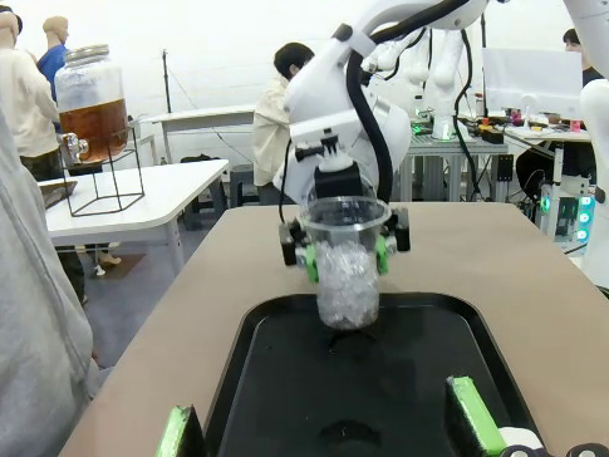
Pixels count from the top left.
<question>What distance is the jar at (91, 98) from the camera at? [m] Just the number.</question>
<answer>0.885</answer>
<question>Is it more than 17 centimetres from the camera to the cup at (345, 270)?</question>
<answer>Yes</answer>
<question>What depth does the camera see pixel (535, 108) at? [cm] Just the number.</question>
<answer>217.8</answer>
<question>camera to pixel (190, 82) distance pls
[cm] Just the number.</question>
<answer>376.5</answer>
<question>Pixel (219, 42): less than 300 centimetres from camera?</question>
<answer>No</answer>
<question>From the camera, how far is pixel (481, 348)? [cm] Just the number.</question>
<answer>43.0</answer>
